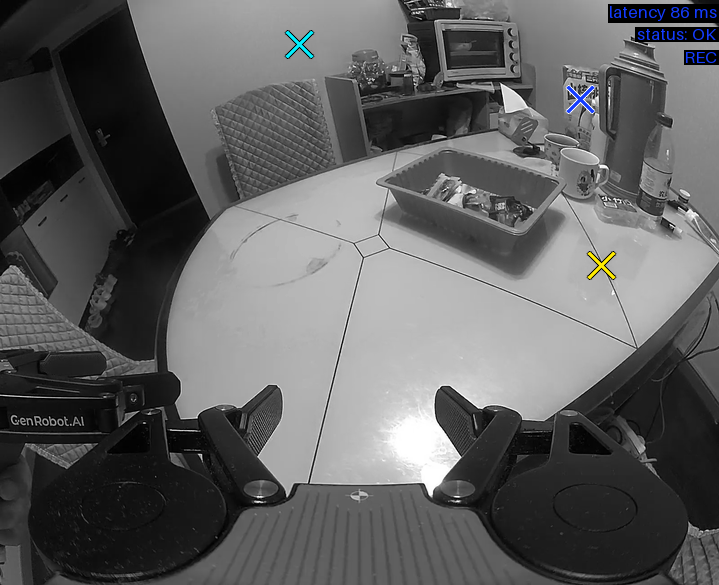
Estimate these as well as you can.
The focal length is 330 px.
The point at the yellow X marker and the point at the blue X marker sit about 51.7cm from each other.
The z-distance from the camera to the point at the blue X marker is 57.6cm.
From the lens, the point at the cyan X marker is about 112.6cm away.
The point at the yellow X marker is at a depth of 41.6cm.
